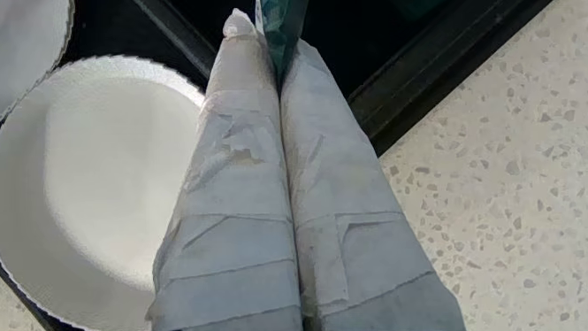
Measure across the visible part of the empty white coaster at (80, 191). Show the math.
Physical size ~ 10.0 cm
Endpoints: (50, 315), (114, 56)
Apparent size = sqrt((114 - 50)**2 + (315 - 56)**2) = 267 px
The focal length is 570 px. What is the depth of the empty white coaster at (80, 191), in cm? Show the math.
Depth = focal length * physical size / apparent size = 570 * 10.0 / 267 = 21.3 cm
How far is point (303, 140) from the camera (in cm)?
9.2
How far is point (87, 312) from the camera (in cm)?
21.5
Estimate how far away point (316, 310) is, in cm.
7.1
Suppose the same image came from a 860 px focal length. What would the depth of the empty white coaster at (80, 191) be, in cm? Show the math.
Depth = focal length * physical size / apparent size = 860 * 10.0 / 267 = 32.2 cm
